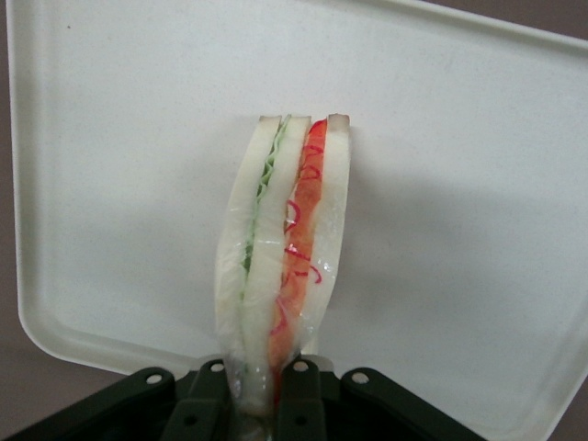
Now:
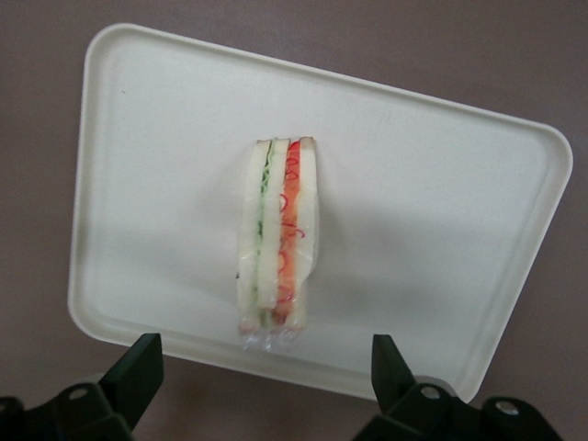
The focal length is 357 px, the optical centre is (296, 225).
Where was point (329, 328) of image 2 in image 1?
[354, 350]
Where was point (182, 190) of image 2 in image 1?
[157, 168]
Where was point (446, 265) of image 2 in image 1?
[517, 273]
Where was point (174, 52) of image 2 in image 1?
out of view
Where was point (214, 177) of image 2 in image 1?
[200, 150]
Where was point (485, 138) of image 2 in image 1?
out of view
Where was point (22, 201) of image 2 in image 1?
out of view
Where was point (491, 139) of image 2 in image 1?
out of view
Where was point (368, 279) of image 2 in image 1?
[409, 290]
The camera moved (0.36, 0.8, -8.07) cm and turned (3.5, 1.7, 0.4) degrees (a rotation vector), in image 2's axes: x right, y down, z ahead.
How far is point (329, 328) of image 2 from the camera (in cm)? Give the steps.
In image 1: (354, 350)
Lens distortion: small
Corrected for the turn = (354, 350) rotated by (-3.5, -1.7, -0.4) degrees = (345, 374)
Disparity in y = 374 - 328 = 46 px
Pixels from centre = 374 - 225 = 149 px
Depth = (focal length * move down - pixels from centre * move ahead) / disparity = (357 * 0.8 - 149 * (-8.07)) / 46 = (285.6 - (-1202.43)) / 46 = 1488.03 / 46 = 32.3 cm
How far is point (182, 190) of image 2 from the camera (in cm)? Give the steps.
In image 1: (157, 168)
Lens distortion: small
Corrected for the turn = (157, 168) rotated by (-3.5, -1.7, -0.4) degrees = (145, 191)
Disparity in x = 145 - 182 = -37 px
Pixels from centre = 145 - 296 = -151 px
Depth = (focal length * move right - pixels from centre * move ahead) / disparity = (357 * 0.36 - (-151) * (-8.07)) / (-37) = (128.52 - 1218.57) / (-37) = -1090.05 / (-37) = 29.5 cm
